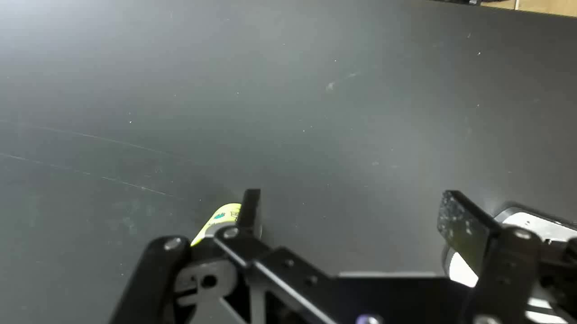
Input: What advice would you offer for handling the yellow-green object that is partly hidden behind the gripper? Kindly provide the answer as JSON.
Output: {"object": "yellow-green object", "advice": ["Reposition the camera to view the whole object before grasping", "Align the jaws on either side of it", "Close gently and lift slowly"]}
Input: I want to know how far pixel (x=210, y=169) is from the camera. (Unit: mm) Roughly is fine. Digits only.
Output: 516
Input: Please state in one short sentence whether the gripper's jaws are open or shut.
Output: The gripper's jaws are open.
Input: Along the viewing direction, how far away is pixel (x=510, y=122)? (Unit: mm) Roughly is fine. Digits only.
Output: 452
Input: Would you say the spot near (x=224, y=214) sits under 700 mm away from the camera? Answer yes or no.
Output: yes
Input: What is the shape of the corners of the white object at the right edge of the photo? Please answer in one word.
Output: Rounded
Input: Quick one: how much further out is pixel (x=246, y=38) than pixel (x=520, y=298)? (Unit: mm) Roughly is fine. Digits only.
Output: 375
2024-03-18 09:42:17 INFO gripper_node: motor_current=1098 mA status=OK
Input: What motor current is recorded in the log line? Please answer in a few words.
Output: 1098 mA
